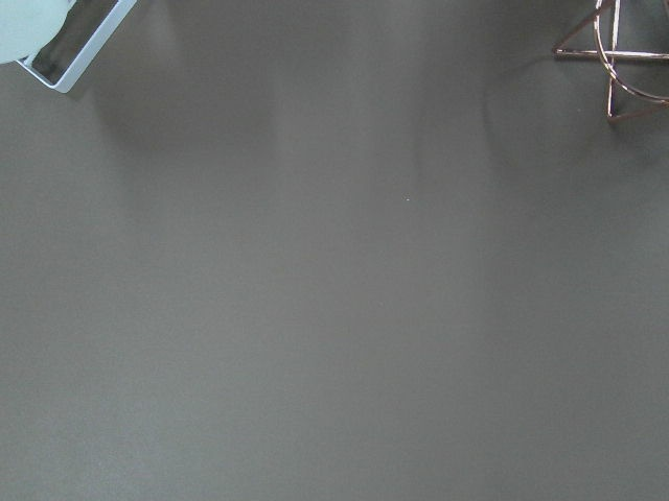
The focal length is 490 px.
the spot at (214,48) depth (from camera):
0.327 metres
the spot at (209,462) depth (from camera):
0.350 metres
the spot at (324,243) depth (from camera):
0.338 metres
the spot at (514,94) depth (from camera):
0.330 metres
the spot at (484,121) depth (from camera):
0.332 metres
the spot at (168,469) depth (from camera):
0.350 metres
